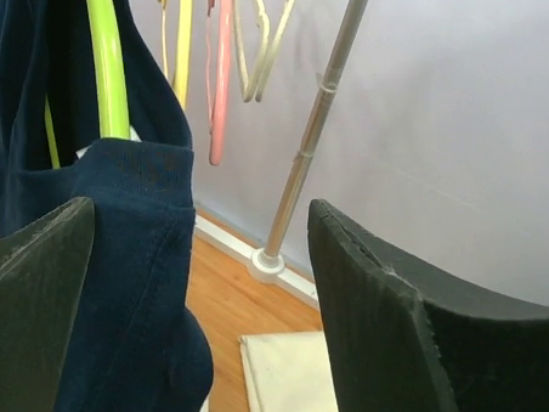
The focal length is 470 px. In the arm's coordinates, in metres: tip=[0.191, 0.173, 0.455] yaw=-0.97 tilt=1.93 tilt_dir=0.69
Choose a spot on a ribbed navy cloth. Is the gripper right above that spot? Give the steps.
Ribbed navy cloth: pixel (139, 367)
Going straight down, the gripper lands at: (183, 269)
Error right in the image ≈ -0.007 m
Error up in the image ≈ -0.016 m
Image right, in the arm's axes = (cos(yaw), sin(yaw)) = (cos(-0.97), sin(-0.97)) = (0.565, -0.825)
Image up, in the arm's axes = (-sin(yaw), cos(yaw)) = (0.825, 0.565)
Move = error right * image right + error up * image up = -0.007 * (0.565, -0.825) + (-0.016) * (0.825, 0.565) = (-0.017, -0.003) m
Target = tip + move = (0.191, 0.173) + (-0.017, -0.003) = (0.174, 0.170) m
Length of the move = sqrt((-0.017)^2 + (-0.003)^2) = 0.017 m
Lined up (within 0.02 m)? 0.017 < 0.02, so yes
